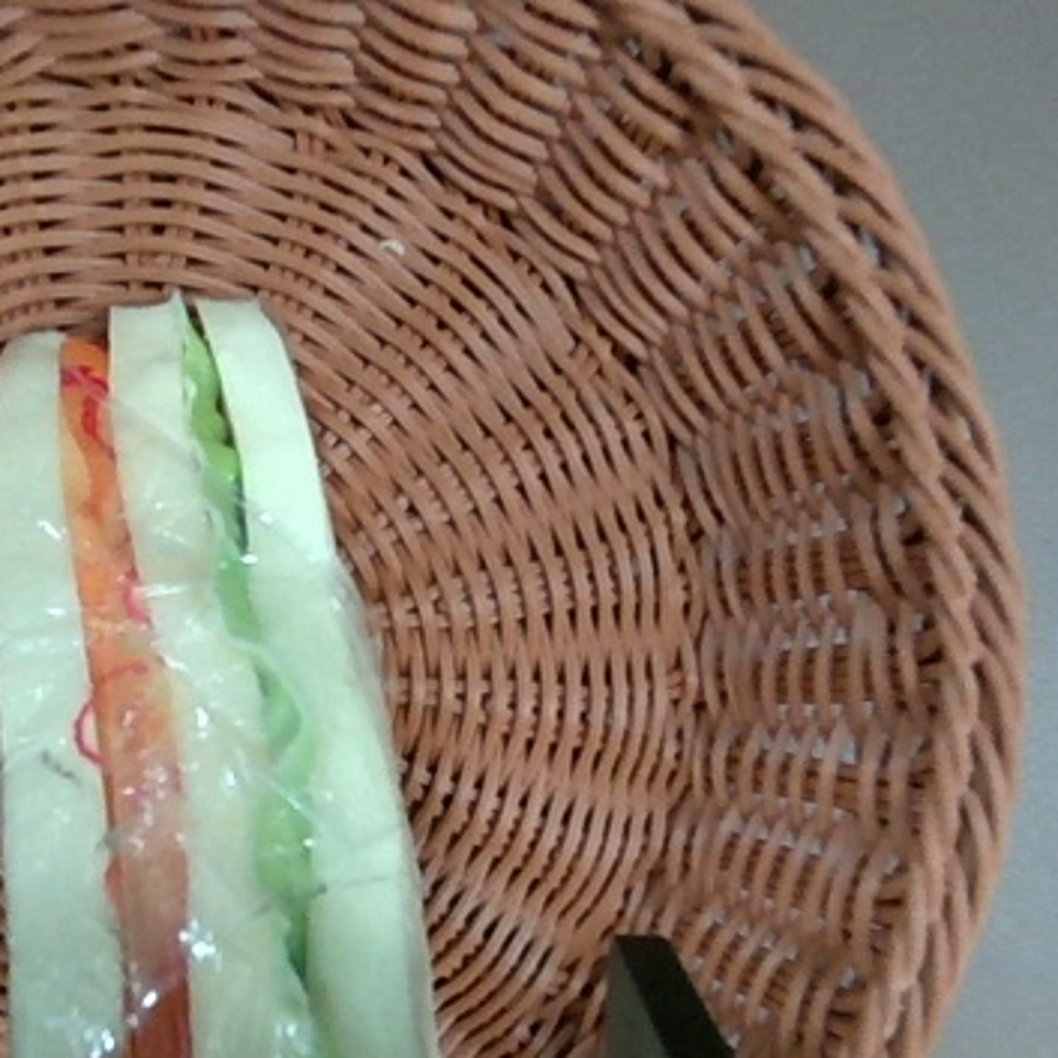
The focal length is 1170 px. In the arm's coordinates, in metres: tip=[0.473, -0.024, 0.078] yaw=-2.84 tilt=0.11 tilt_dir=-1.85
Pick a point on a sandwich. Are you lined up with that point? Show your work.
Sandwich: pixel (199, 807)
Where the gripper would land: (275, 957)
Gap right in the picture ≈ -0.008 m
Gap up in the picture ≈ 0.028 m
Picture right, in the arm's axes = (cos(yaw), sin(yaw)) = (cos(-2.84), sin(-2.84)) = (-0.955, -0.297)
Picture up, in the arm's axes = (-sin(yaw), cos(yaw)) = (0.297, -0.955)
Move = gap right × picture right + gap up × picture up = -0.008 × (-0.955, -0.297) + 0.028 × (0.297, -0.955) = (0.016, -0.024) m
New position = tip + move = (0.473, -0.024) + (0.016, -0.024) = (0.489, -0.048) m
Distance to move = √(0.016² + (-0.024)²) = 0.029 m
Lined up (within 0.02 m)? 0.029 ≥ 0.02, so no
